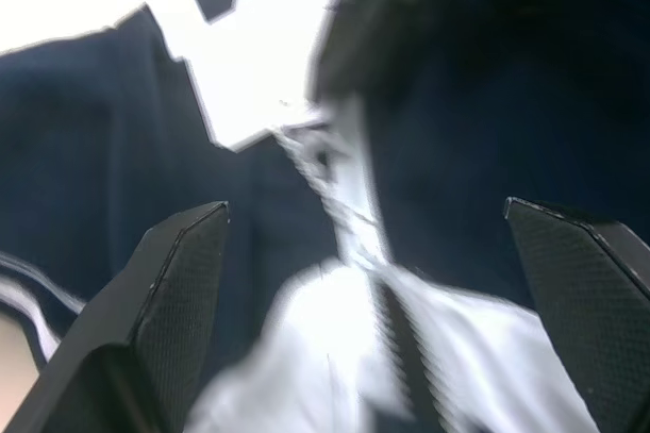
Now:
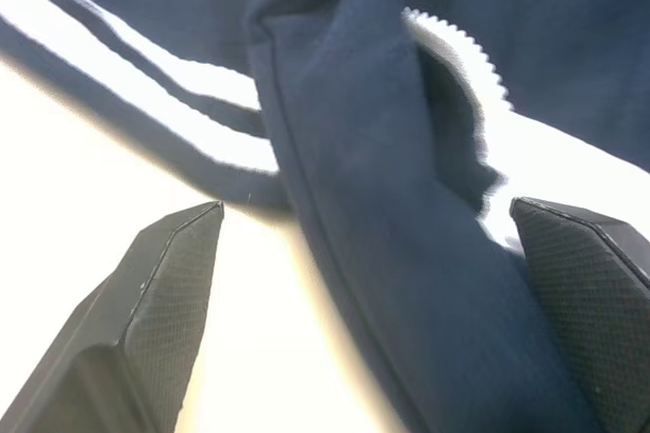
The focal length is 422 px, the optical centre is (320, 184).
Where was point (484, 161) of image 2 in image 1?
[494, 431]
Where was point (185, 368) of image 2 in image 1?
on the gripper
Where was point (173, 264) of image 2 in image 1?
on the gripper
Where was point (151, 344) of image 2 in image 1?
on the gripper
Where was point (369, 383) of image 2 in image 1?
out of view
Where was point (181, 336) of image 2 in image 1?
on the gripper
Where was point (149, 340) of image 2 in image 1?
on the gripper
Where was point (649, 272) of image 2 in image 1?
on the gripper
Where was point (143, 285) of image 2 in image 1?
on the gripper
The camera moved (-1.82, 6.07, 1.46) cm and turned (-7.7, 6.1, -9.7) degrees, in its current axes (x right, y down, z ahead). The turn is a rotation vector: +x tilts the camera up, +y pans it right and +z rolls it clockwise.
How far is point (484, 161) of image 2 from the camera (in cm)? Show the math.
In image 1: (494, 431)
Lens distortion: small
Without the rotation = (494, 431) rotated by (7.7, -6.1, 9.7) degrees = (399, 373)
Disparity in y = 373 − 161 = 212 px
Pixels from centre = 373 − 184 = 189 px
Depth = (focal length × move down − pixels from centre × move ahead) ÷ disparity = (422 × 6.07 − 189 × 1.46) ÷ 212 = (2561.54 − 275.94) ÷ 212 = 2285.6 ÷ 212 = 10.8 cm
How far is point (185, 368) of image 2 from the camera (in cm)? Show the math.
In image 1: it moves with the camera, so can't triangulate
Estimated depth ≈ 7.2 cm
